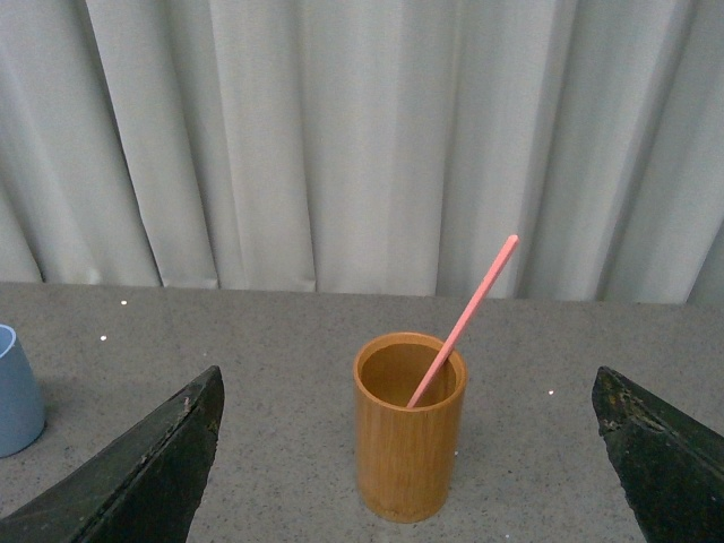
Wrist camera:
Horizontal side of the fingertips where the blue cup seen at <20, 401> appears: left
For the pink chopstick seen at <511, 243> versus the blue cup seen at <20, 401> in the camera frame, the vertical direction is up.
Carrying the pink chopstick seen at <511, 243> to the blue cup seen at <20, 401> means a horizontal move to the left in the frame.
